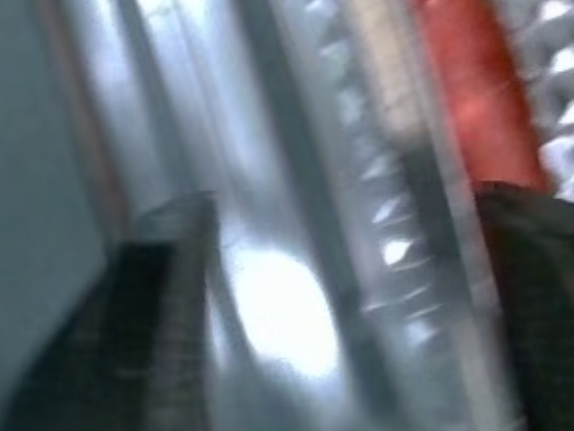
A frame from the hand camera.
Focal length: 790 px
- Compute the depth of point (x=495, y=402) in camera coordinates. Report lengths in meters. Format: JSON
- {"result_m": 0.082}
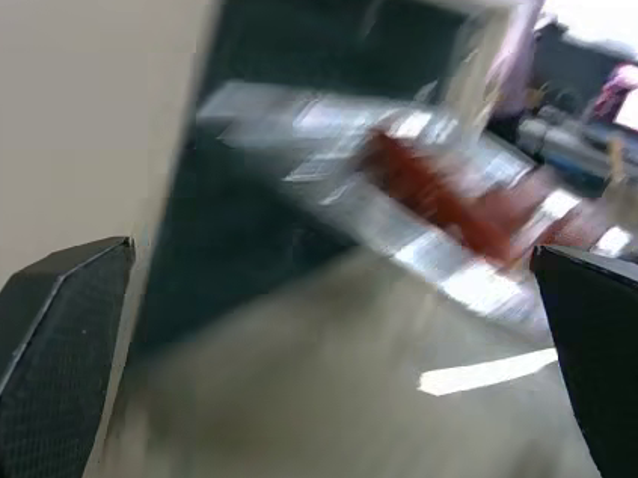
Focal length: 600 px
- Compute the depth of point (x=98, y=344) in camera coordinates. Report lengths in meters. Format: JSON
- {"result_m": 0.084}
